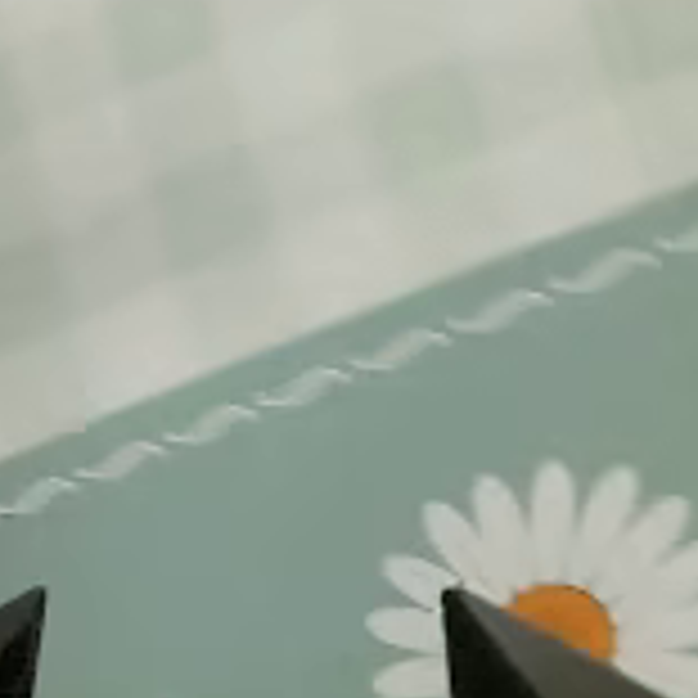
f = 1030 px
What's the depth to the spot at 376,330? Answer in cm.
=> I'd say 38.4 centimeters.
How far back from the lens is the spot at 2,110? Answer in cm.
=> Maybe 41.9 centimeters.
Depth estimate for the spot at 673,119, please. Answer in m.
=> Depth: 0.383 meters.
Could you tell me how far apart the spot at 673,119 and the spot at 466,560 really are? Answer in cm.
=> 17.1 centimeters
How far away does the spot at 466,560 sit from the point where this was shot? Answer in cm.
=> The spot at 466,560 sits about 36.2 centimeters away.
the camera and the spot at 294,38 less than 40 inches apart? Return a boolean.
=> True
